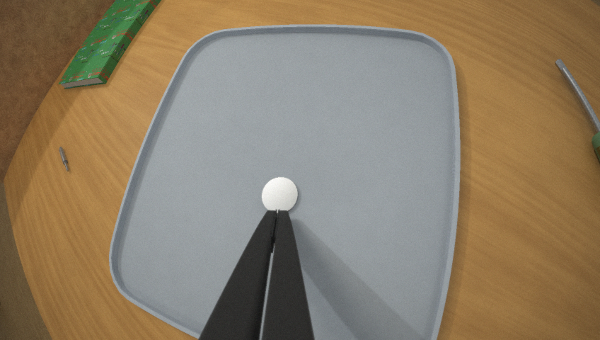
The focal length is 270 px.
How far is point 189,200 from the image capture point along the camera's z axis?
0.188 m

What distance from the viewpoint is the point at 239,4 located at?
26.7 cm

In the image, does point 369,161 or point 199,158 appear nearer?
point 369,161

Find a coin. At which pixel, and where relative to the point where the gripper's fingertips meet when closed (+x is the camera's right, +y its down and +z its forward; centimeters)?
(279,194), offset (0.1, -1.3, 0.8)

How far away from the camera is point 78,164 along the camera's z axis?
0.242 meters

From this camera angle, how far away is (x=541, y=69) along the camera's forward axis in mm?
165

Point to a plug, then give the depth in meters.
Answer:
(64,158), 0.246 meters

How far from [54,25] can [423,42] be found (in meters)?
0.585

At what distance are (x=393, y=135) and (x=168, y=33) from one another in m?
0.289

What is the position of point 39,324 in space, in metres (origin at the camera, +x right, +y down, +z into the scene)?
(-1.783, 1.060, 1.019)

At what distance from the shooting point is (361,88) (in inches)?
7.46

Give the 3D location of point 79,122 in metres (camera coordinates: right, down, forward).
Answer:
(-0.289, -0.063, 0.270)

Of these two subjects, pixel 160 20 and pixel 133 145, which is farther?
pixel 160 20

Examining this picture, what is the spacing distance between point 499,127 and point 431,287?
0.123 m

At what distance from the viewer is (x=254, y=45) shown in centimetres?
22.9

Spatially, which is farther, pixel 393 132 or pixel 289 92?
pixel 289 92

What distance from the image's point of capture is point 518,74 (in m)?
0.169

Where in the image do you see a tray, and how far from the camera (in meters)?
(342,160), 0.174 meters

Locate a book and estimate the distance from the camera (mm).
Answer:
(107,43), 294 mm

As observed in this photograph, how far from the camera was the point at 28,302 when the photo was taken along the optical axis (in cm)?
110.1

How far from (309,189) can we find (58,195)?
30.6 cm
